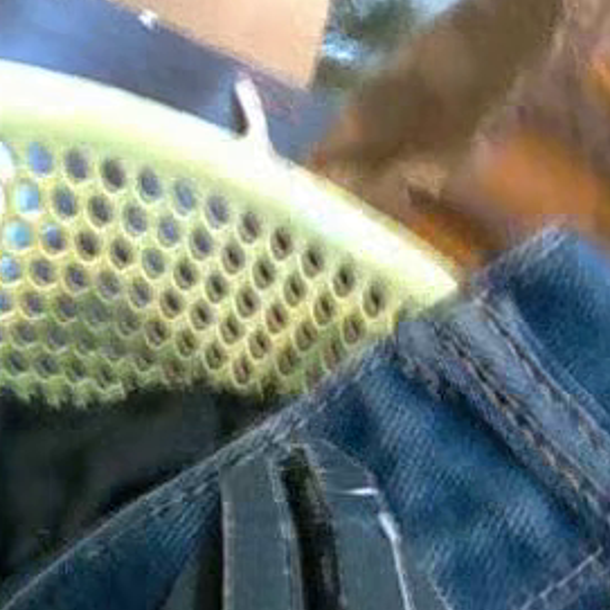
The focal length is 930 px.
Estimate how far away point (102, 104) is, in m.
0.258
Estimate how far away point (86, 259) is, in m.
0.284
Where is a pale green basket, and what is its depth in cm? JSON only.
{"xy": [86, 244], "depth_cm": 28.6}
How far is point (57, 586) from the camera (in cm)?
11.2
